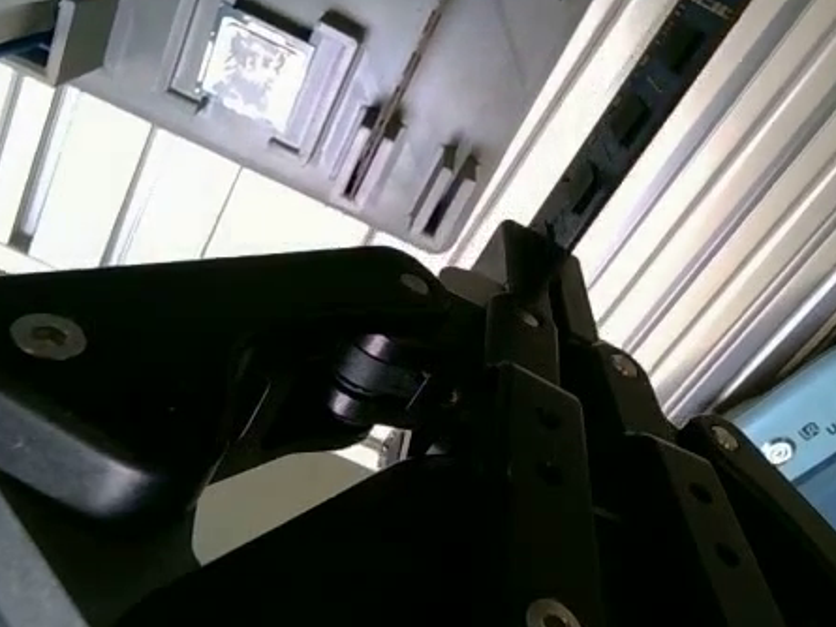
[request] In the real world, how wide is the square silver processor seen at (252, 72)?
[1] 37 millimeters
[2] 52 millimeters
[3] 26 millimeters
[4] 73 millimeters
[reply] 1
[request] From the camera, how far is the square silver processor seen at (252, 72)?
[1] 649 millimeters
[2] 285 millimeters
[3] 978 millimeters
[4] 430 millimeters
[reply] 2
